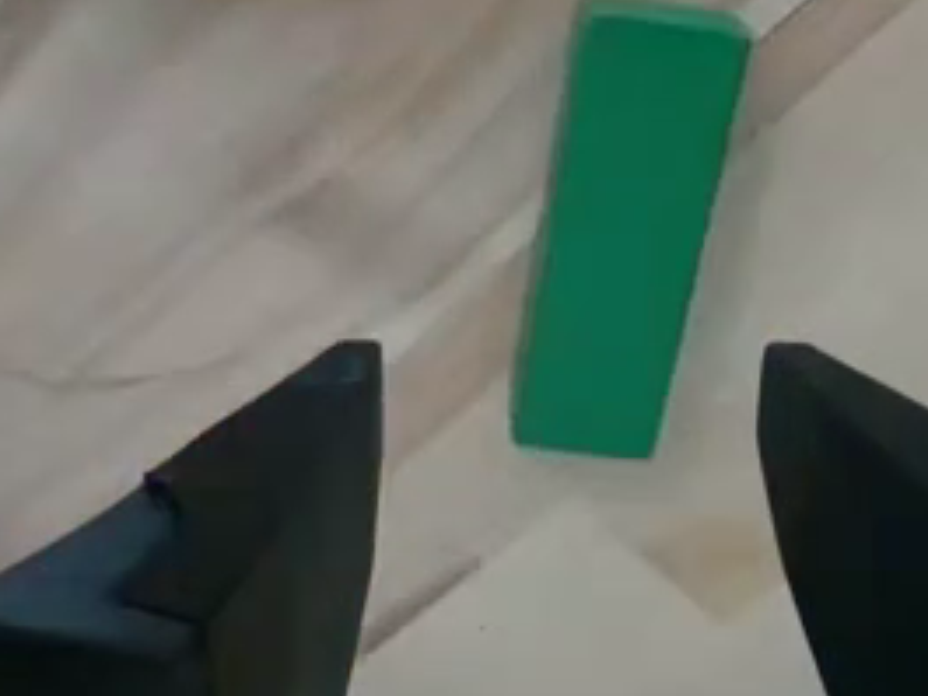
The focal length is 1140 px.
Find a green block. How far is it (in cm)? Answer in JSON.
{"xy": [625, 222], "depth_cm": 17.9}
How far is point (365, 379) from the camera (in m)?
0.095
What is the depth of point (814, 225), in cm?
19.8
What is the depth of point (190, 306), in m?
0.199
